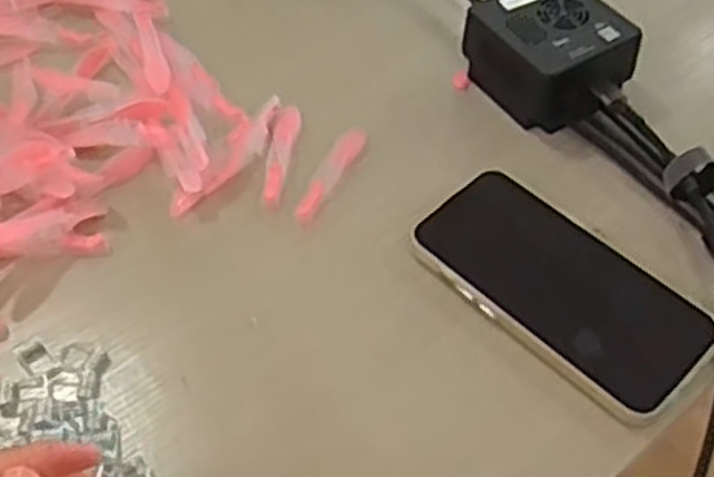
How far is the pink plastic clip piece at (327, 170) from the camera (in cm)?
48.9
